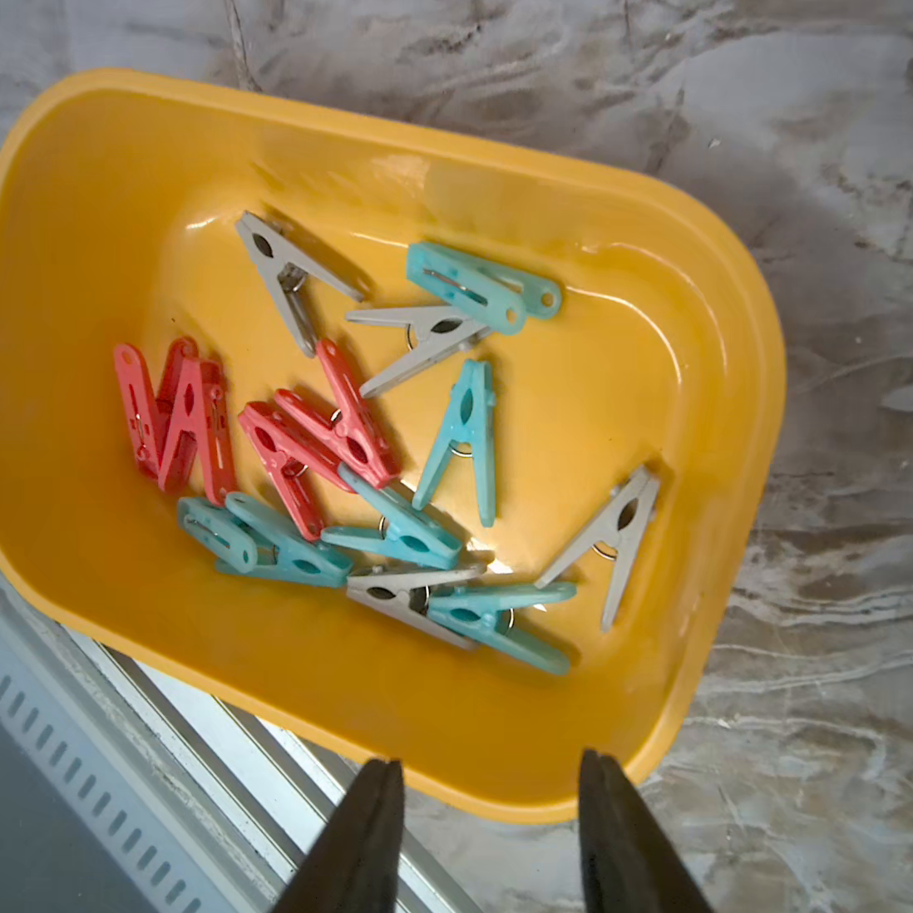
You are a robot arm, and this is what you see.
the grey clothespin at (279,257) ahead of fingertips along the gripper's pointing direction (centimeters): 16.1
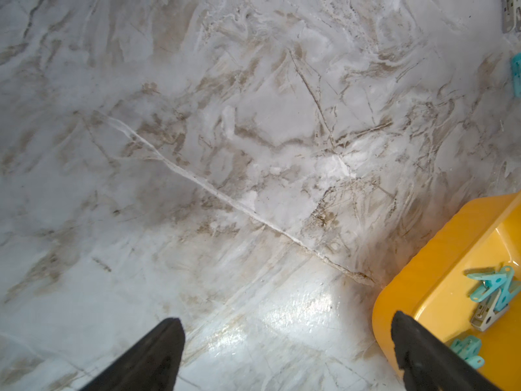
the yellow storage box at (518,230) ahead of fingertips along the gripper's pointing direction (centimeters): 17.2
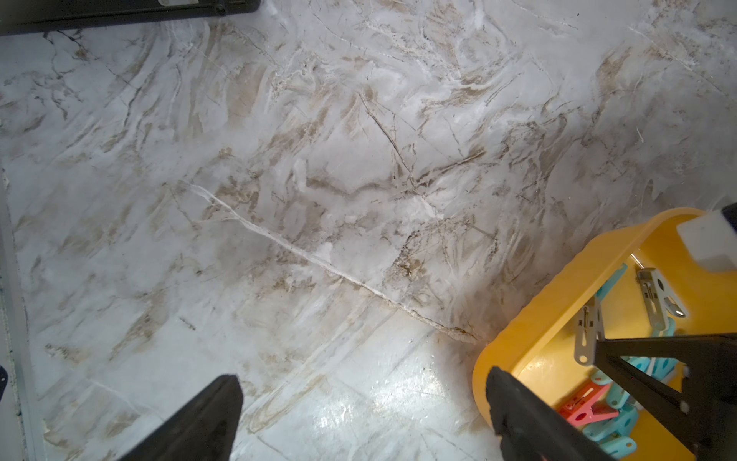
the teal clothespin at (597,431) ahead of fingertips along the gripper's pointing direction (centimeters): 7.3
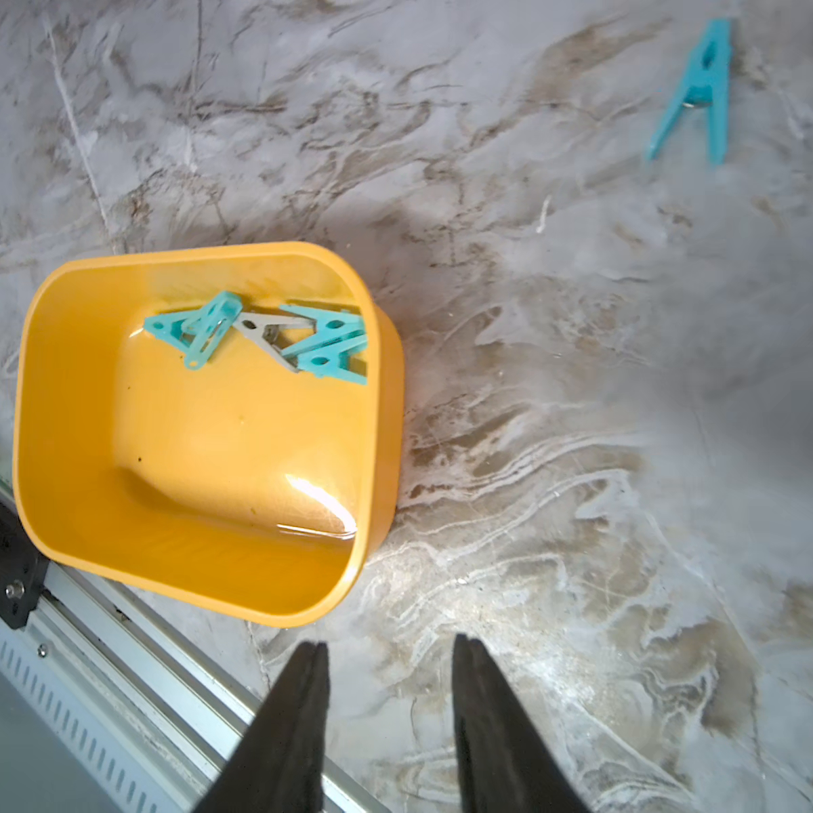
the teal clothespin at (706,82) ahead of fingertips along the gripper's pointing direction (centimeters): 16.9
